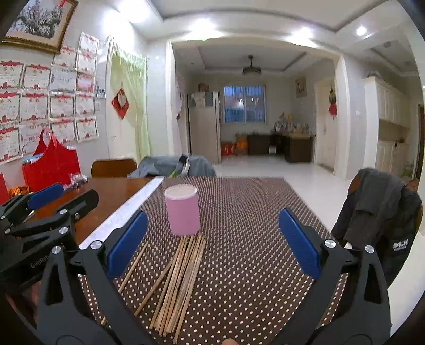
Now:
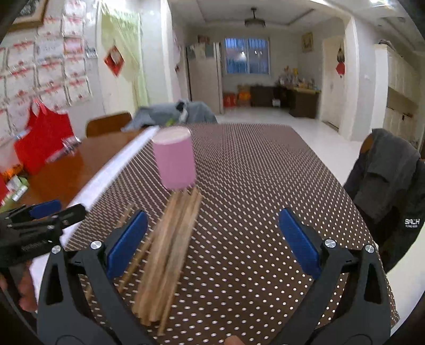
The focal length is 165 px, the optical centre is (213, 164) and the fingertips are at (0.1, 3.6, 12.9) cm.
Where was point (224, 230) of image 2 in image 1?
[224, 272]
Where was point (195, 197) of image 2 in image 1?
[200, 242]
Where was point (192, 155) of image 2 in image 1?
[198, 209]
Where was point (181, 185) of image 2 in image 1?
[189, 233]
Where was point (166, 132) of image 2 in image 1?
[174, 187]
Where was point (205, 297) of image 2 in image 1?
[210, 323]
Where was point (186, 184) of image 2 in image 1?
[193, 233]
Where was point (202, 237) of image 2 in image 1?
[205, 277]
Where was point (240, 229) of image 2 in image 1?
[238, 271]
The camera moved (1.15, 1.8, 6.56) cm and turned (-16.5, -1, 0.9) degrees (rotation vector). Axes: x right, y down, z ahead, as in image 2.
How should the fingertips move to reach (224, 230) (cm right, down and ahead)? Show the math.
Same point in image 1: (224, 272)
Lens distortion: too large to triangulate
Depth ≈ 24.8 cm
Right of the camera ≈ 1.8 cm
Down from the camera ≈ 10.6 cm
From the fingertips = (right, down, depth) − fingertips = (1.8, 10.6, 24.8) − (0.1, 3.6, 12.9) = (1.7, 7.0, 11.9) cm
Between the fingers? no
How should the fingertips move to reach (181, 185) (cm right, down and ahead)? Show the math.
Same point in image 1: (189, 233)
Lens distortion: too large to triangulate
Depth ≈ 34.6 cm
Right of the camera = (x − centre x) × depth ÷ focal length = (181 − 213) × 34.6 ÷ 165 = -6.7 cm
Down from the camera = (y − centre y) × depth ÷ focal length = (185 − 164) × 34.6 ÷ 165 = 4.4 cm
From the fingertips = (right, down, depth) − fingertips = (-6.7, 4.4, 34.6) − (0.1, 3.6, 12.9) = (-6.8, 0.8, 21.7) cm
Between the fingers? no
